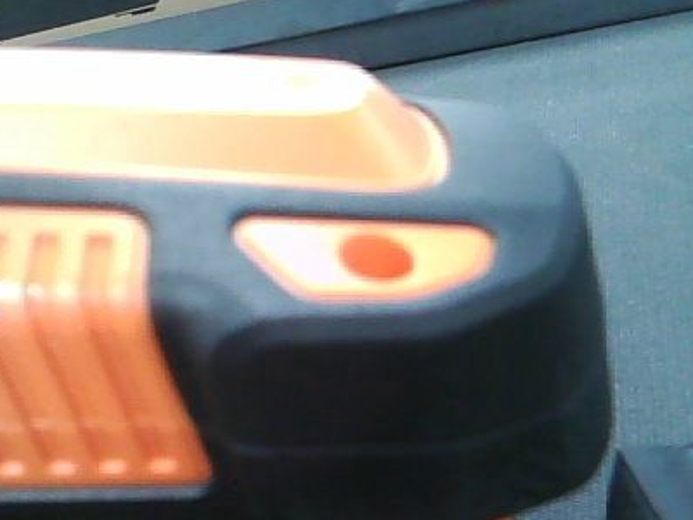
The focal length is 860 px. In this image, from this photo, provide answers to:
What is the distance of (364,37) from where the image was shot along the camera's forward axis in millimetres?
734

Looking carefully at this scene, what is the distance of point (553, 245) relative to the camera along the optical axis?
0.211 feet

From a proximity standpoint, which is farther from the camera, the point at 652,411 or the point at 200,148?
the point at 652,411

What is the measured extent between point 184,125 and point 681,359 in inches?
11.22

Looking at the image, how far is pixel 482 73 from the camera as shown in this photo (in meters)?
0.672

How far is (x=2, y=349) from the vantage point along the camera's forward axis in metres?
0.060

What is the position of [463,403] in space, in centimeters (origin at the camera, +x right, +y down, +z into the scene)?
(0.8, 1.0, 6.2)

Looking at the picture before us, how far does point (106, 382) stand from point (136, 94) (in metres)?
0.027

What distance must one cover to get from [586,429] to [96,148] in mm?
45

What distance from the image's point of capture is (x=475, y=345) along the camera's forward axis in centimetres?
6.0

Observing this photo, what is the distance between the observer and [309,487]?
64mm

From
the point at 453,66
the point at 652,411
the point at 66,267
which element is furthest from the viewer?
the point at 453,66

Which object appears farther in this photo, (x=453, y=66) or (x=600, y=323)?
(x=453, y=66)

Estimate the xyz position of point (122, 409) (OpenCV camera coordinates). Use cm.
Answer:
(-1.7, 1.1, 6.3)

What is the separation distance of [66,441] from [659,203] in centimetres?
40.3

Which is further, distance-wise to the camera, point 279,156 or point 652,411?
point 652,411

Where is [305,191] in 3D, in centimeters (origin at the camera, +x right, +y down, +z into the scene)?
(-0.3, -0.5, 6.8)

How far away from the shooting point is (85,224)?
63 millimetres

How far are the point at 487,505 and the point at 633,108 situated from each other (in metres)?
0.514

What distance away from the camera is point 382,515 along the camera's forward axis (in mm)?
66

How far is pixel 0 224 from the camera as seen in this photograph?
0.062 meters

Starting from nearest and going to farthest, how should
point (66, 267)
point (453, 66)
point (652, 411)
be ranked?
point (66, 267), point (652, 411), point (453, 66)

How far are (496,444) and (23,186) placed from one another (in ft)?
0.134
